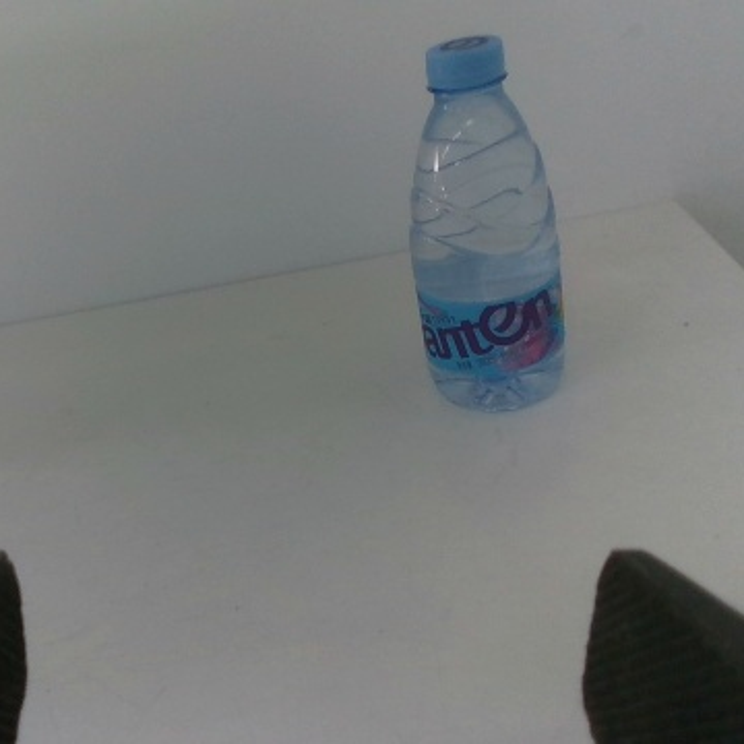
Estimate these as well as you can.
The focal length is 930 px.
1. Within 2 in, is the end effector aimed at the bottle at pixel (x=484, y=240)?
Nope.
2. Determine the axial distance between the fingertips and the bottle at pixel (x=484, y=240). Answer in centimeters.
29.0 cm.
